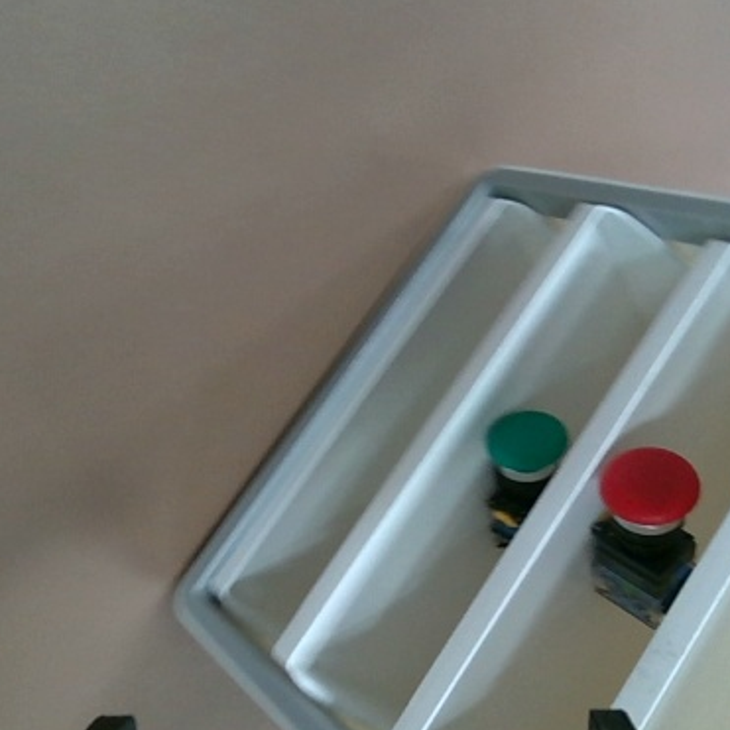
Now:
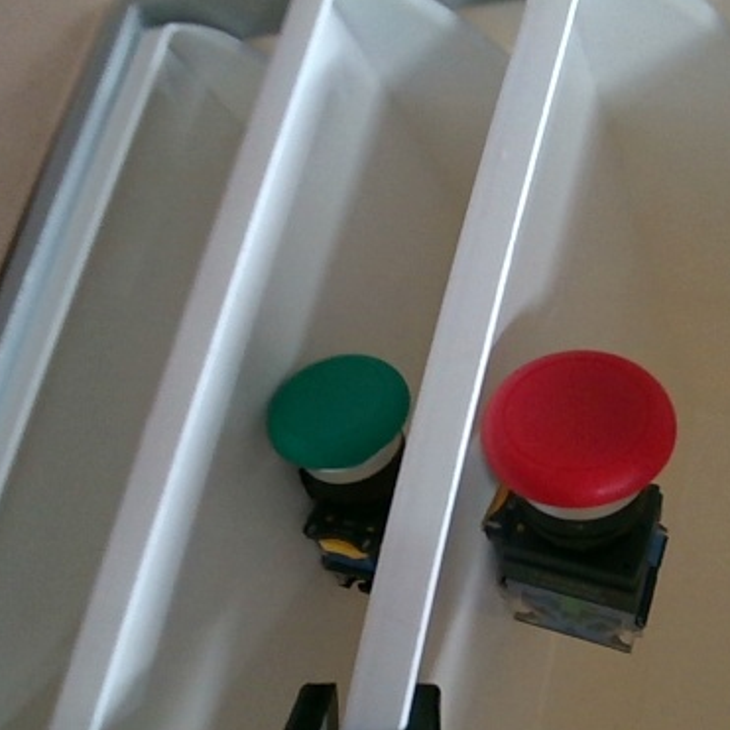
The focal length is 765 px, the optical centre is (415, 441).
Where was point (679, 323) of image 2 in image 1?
out of view
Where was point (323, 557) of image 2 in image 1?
[492, 522]
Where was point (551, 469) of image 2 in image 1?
[623, 497]
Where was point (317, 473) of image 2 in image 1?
[505, 470]
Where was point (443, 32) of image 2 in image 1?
[656, 251]
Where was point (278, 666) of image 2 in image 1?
[450, 572]
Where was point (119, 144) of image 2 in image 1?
[458, 258]
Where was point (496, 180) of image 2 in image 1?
[645, 348]
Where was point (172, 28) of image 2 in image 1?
[507, 201]
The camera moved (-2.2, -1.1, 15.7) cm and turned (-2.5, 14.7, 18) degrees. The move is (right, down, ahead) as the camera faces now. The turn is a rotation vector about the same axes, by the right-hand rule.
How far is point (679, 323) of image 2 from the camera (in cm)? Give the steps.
Match in image 1: out of view, so can't triangulate
Estimated depth: about 30.6 cm
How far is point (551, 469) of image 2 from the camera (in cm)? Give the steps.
Match in image 1: (623, 497)
Lens distortion: small
Without the rotation = (623, 497) rotated by (2.5, -14.7, -18) degrees = (426, 428)
Parallax in x = 426 - 551 = -125 px
Pixels from centre = 426 - 415 = 11 px
Depth = (focal length * move right - pixels from centre * move ahead) / parallax = (765 * (-2.2) - 11 * 15.7) / (-125) = (-1683 - 172.7) / (-125) = -1855.7 / (-125) = 14.8 cm
